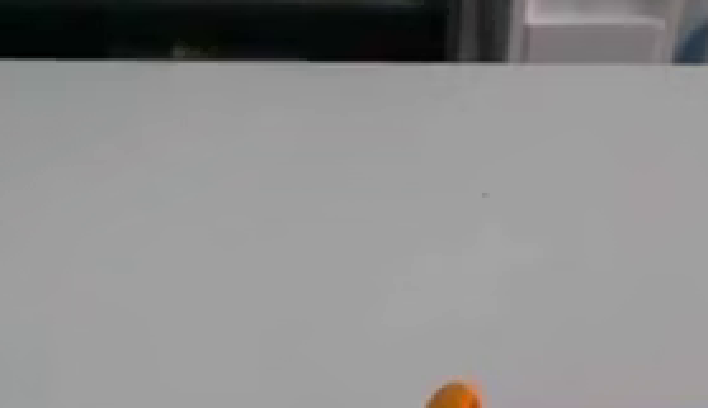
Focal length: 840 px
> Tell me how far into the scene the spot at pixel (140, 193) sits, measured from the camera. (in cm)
~34.5 cm
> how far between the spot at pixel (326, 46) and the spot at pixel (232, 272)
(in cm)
~146.9 cm
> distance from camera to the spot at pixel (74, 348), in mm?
~272 mm
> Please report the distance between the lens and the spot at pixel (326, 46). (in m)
~1.731 m
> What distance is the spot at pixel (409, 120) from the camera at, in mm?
~394 mm
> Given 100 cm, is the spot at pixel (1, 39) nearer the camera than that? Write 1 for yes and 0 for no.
0
